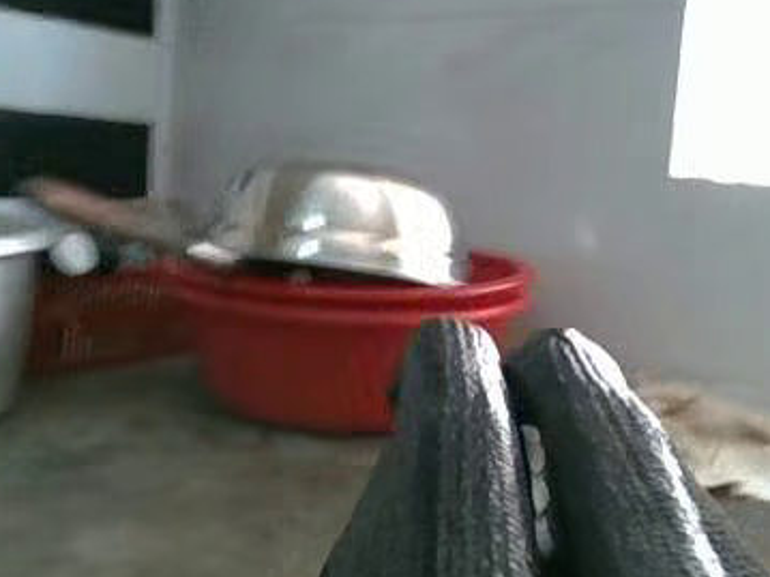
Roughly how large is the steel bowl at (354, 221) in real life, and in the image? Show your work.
True size ≈ 17.7 cm
Edges: (216, 206), (455, 233)
Apparent size = sqrt((455 - 216)^2 + (233 - 206)^2) = 241 px
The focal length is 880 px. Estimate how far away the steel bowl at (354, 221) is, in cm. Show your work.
Depth = focal length * true size / apparent size = 880 * 17.7 / 241 = 64.6 cm
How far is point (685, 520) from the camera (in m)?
0.064
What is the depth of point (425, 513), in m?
0.065
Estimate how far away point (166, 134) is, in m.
1.031
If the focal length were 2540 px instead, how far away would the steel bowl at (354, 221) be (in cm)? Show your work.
Depth = focal length * true size / apparent size = 2540 * 17.7 / 241 = 186.5 cm
